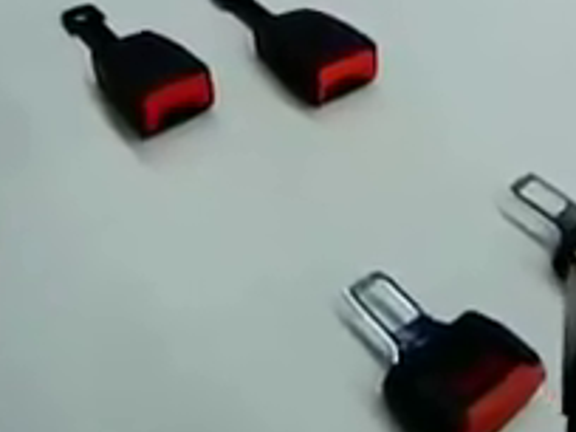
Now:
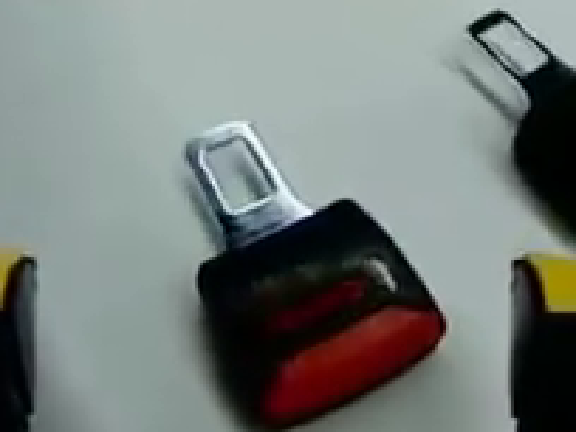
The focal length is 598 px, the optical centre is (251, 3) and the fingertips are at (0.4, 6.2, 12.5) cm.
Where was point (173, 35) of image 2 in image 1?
[292, 209]
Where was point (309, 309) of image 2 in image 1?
[467, 383]
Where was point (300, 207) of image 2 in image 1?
[440, 319]
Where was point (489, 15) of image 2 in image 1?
[524, 177]
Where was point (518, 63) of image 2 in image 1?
[548, 209]
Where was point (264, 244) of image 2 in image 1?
[426, 346]
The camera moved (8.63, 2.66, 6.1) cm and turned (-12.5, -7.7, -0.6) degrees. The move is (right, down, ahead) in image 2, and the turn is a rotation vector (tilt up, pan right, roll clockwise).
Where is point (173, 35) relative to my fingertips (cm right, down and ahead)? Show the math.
In image 1: (292, 209)
Lens distortion: small
Corrected for the turn = (292, 209) rotated by (12.5, 7.7, 0.6) degrees = (369, 74)
Parallax in x = 369 - 173 = 196 px
Pixels from centre = 369 - 251 = 118 px
Depth = (focal length * move right - pixels from centre * move ahead) / parallax = (598 * 8.63 - 118 * 6.1) / 196 = (5160.74 - 719.8) / 196 = 4440.94 / 196 = 22.7 cm
Right of the camera = (x - centre x) * depth / focal length = (173 - 251) * 22.7 / 598 = -3.0 cm
Down from the camera = (y - centre y) * depth / focal length = (35 - 3) * 22.7 / 598 = 1.2 cm
From the fingertips = (right, down, depth) - fingertips = (-3.0, 1.2, 22.7) - (0.4, 6.2, 12.5) = (-3.4, -5.0, 10.2) cm
Between the fingers? no
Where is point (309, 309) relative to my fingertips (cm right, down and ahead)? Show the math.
In image 1: (467, 383)
Lens distortion: too large to triangulate
Estimated depth ~ 11.8 cm
Right of the camera ~ 1.3 cm
Down from the camera ~ 6.7 cm
From the fingertips = (right, down, depth) - fingertips = (1.3, 6.7, 11.8) - (0.4, 6.2, 12.5) = (0.9, 0.5, -0.7) cm
Between the fingers? yes
